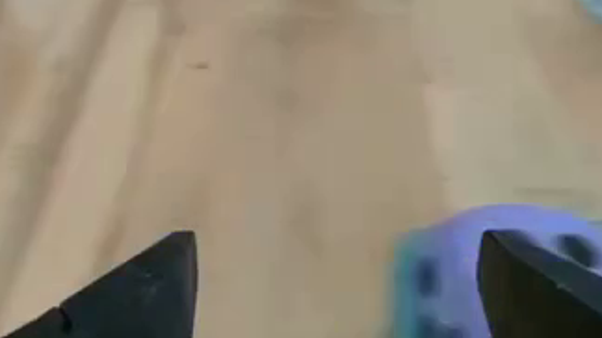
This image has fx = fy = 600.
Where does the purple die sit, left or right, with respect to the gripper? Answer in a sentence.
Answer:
Pretty sure it's right.
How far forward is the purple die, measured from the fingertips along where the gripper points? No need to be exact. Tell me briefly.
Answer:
Around 8 centimeters forward.
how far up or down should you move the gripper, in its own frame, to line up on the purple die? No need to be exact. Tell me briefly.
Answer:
8 centimeters down.
